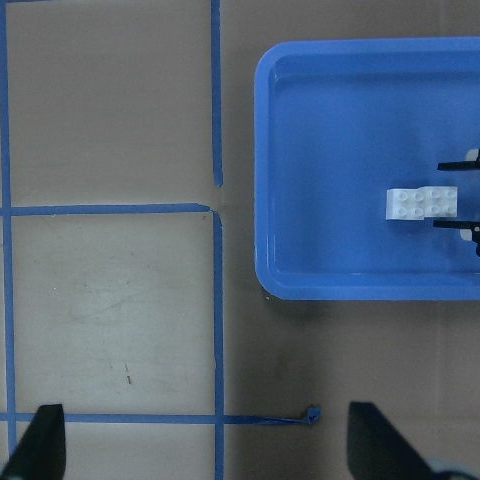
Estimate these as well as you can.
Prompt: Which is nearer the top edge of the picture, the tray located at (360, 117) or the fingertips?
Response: the tray located at (360, 117)

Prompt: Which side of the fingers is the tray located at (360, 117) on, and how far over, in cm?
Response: 18.8 to the right

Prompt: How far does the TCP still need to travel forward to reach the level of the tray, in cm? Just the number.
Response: 36.3

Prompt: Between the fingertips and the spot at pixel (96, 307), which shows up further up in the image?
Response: the spot at pixel (96, 307)

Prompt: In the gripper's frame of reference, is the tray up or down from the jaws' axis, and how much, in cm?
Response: 15.3 up

